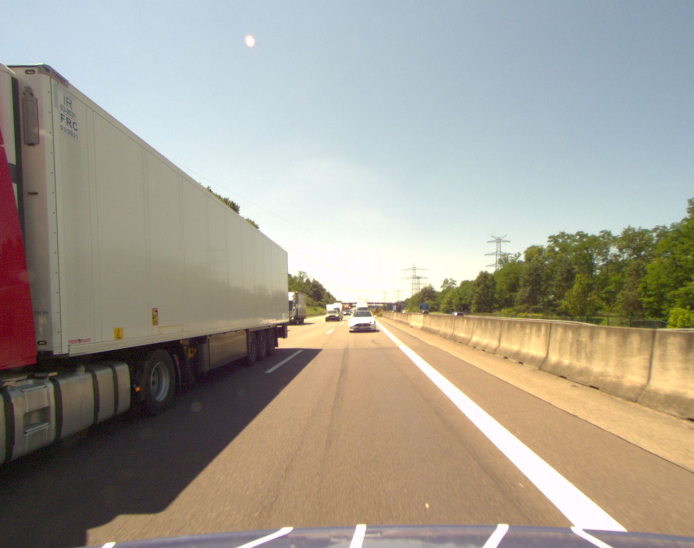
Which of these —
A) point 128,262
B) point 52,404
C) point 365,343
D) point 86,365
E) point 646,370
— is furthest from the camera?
point 365,343

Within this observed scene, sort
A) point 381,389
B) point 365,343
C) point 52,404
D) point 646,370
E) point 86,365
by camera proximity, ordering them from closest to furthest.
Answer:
point 52,404
point 86,365
point 646,370
point 381,389
point 365,343

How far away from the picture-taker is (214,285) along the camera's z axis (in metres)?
8.77

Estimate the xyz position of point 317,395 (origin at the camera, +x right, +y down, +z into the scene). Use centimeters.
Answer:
(-56, 237, 798)

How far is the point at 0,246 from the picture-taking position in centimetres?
387

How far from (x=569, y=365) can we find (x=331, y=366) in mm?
6279

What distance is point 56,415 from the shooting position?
4.29 meters

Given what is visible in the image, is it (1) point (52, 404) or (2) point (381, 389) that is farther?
(2) point (381, 389)

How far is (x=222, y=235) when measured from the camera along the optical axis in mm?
9669

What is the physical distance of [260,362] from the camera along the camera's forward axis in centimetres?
1292

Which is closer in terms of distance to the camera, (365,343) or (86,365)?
(86,365)

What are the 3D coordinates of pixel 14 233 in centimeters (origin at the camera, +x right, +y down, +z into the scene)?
(-304, -35, 402)

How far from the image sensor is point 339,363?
41.4ft

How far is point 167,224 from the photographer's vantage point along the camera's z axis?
22.6 feet

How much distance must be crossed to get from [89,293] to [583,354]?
8408mm

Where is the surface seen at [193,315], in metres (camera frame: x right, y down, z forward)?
(-2.78, 0.78, 7.69)

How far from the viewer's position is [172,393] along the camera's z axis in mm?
6812

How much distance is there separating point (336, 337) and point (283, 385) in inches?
616

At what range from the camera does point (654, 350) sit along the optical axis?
6138 millimetres

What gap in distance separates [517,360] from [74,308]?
10266 mm

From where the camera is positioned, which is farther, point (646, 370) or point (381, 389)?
point (381, 389)

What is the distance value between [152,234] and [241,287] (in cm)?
444

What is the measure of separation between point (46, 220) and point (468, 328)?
15.5 meters
